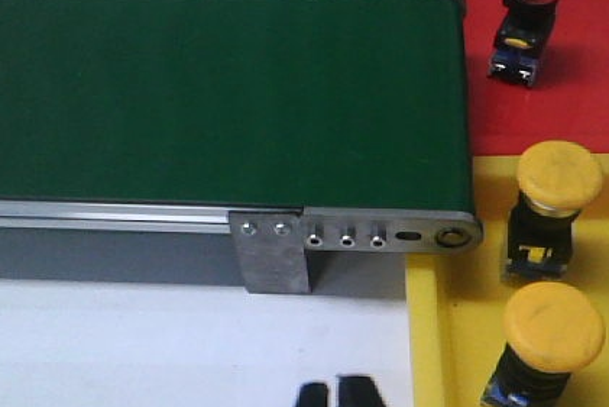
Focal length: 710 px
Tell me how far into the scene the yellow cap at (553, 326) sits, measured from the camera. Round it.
27 cm.
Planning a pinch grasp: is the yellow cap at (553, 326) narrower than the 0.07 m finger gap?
Yes.
